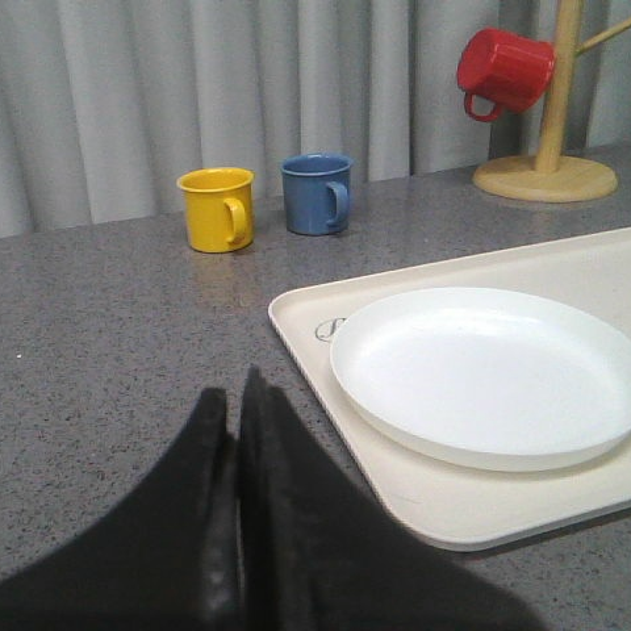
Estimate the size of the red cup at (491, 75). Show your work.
True size ≈ 9.0 cm
Edges: (459, 66), (544, 90)
Apparent size = √((544 − 459)² + (90 − 66)²) = 88 px
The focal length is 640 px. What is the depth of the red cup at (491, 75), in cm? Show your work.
Distance from the camera = focal length × true size ÷ apparent size = 640 × 9.0 ÷ 88 = 65.5 cm
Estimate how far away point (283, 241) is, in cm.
66.0
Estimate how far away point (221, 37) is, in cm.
69.9
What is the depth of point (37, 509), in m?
0.341
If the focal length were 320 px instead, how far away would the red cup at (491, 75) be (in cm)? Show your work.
Distance from the camera = focal length × true size ÷ apparent size = 320 × 9.0 ÷ 88 = 32.7 cm
